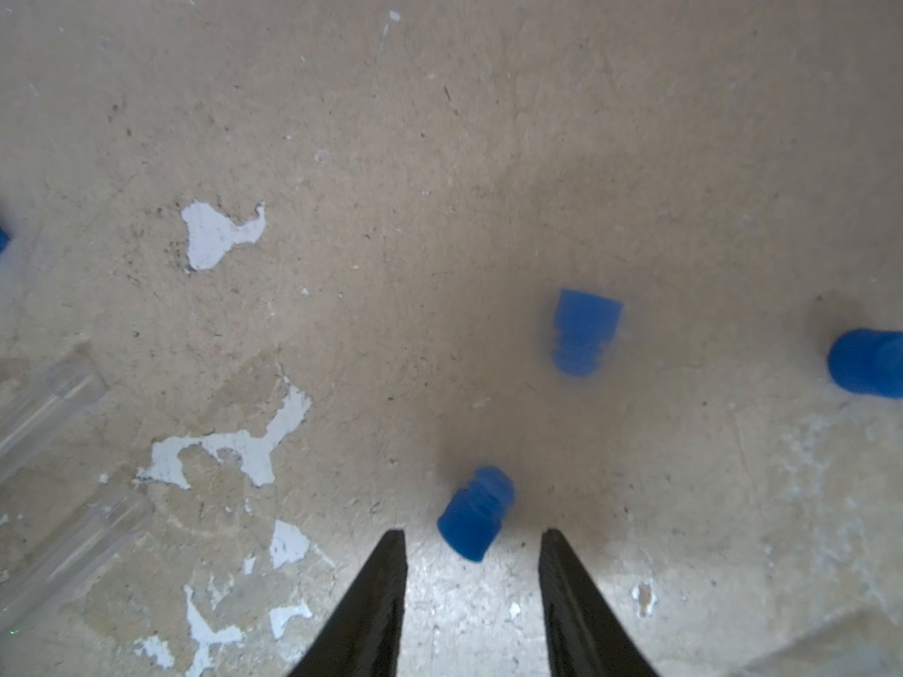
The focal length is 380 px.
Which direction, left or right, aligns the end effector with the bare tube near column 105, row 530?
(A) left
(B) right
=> A
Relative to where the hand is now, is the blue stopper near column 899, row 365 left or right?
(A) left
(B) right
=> B
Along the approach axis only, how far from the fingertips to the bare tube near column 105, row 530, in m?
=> 0.027 meters
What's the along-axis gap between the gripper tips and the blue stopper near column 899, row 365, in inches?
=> 0.5 inches
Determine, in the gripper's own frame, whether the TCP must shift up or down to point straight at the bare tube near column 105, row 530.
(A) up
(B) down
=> B
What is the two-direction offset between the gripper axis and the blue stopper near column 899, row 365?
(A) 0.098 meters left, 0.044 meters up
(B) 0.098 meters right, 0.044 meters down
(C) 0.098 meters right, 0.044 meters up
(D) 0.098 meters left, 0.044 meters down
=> C
